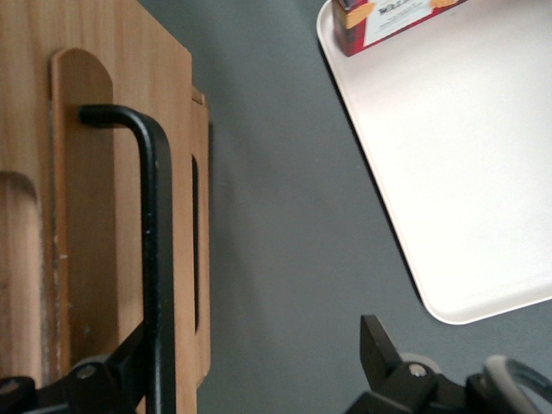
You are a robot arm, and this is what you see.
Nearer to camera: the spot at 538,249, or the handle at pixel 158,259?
handle at pixel 158,259

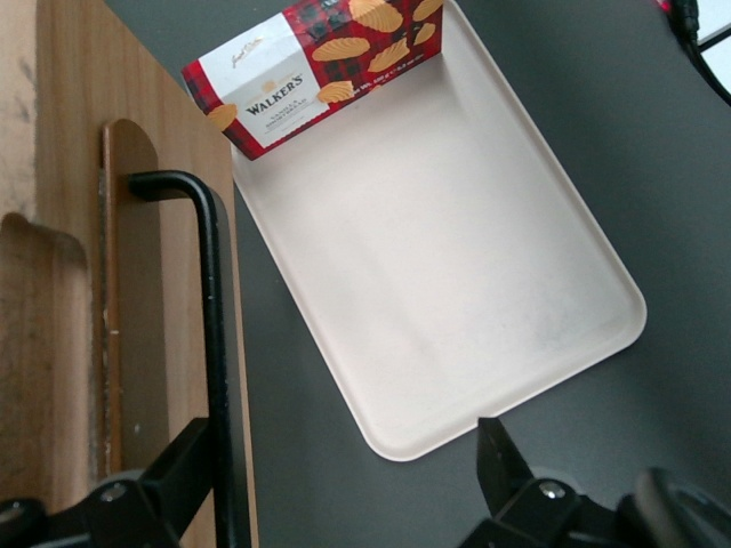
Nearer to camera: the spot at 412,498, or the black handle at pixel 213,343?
black handle at pixel 213,343

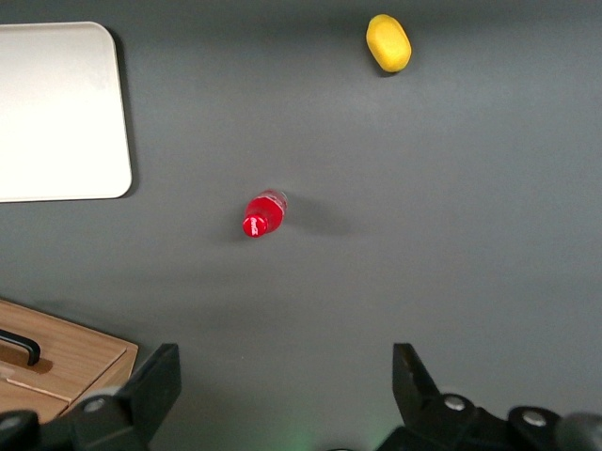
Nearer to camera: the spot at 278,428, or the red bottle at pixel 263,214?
red bottle at pixel 263,214

